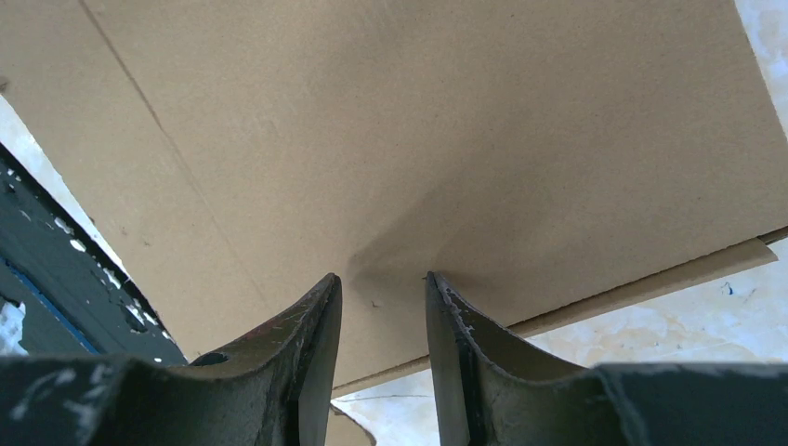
To reach the cardboard at (529, 146), the hand has to go right.
Measured along the approach axis, the fingertips are short of the cardboard at (529, 146) by 0.021 m.
